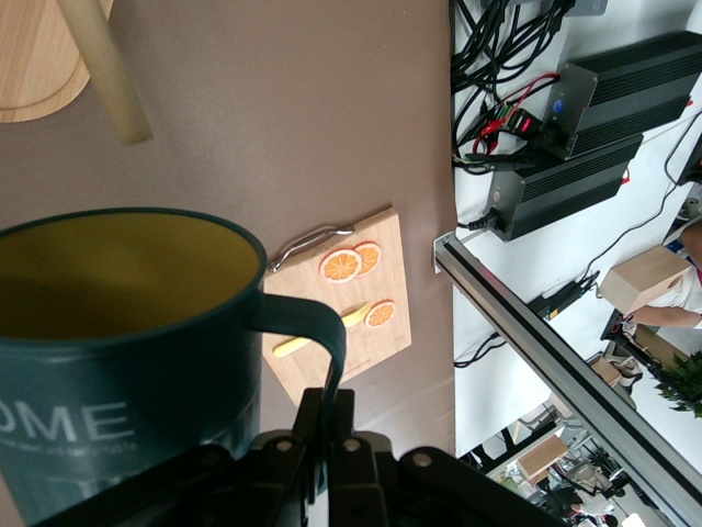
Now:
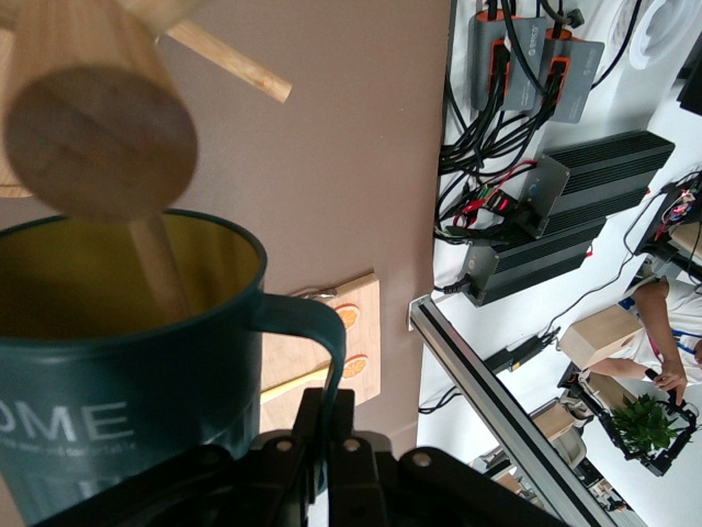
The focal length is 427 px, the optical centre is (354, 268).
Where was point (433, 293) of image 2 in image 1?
[458, 230]
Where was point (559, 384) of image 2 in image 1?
[603, 336]
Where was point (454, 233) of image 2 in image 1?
[474, 159]
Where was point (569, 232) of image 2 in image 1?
[601, 152]
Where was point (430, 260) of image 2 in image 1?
[451, 193]
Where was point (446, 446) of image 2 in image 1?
[488, 405]
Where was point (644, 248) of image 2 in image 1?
[688, 176]
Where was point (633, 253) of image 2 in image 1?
[676, 182]
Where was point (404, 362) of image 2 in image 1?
[434, 310]
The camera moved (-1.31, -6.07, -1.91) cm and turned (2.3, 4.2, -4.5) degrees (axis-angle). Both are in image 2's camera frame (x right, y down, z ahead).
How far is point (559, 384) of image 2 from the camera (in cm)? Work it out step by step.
In image 1: (603, 336)
Lens distortion: small
With the camera's turn undone = (603, 336) rotated by (-2.3, -4.2, 4.5) degrees = (558, 368)
Parallax in y = 368 − 384 = -16 px
Pixels from centre = 368 − 268 = 100 px
Depth = (focal length × move down − pixels from centre × move ahead) ÷ parallax = (427 × (-6.07) − 100 × (-1.91)) ÷ (-16) = (-2591.89 − (-191)) ÷ (-16) = -2400.89 ÷ (-16) = 150.1 cm
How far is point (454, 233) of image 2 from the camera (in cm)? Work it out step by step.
In image 1: (474, 159)
Lens distortion: small
With the camera's turn undone = (474, 159) rotated by (-2.3, -4.2, 4.5) degrees = (447, 187)
Parallax in y = 187 − 233 = -46 px
Pixels from centre = 187 − 268 = -81 px
Depth = (focal length × move down − pixels from centre × move ahead) ÷ parallax = (427 × (-6.07) − (-81) × (-1.91)) ÷ (-46) = (-2591.89 − 154.71) ÷ (-46) = -2746.6 ÷ (-46) = 59.7 cm
